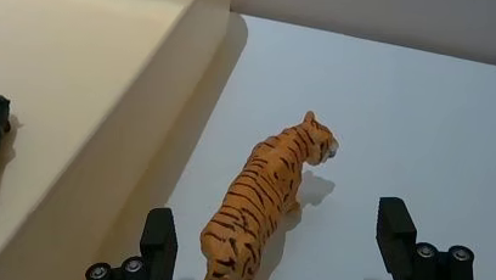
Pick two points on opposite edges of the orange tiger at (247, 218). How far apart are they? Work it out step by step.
True span ≈ 2.5 cm
Endpoints: (221, 202), (271, 234)
Span in pixels = √((271 - 221)² + (234 - 202)²) = 59 px
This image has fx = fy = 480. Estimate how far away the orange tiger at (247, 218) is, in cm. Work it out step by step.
Depth = focal length × true span / span in pixels = 480 × 2.5 / 59 = 20.3 cm
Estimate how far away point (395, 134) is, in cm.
29.7
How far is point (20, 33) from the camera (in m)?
0.329
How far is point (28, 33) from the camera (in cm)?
32.9
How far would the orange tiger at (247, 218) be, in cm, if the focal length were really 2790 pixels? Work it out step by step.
Depth = focal length × true span / span in pixels = 2790 × 2.5 / 59 = 118.2 cm
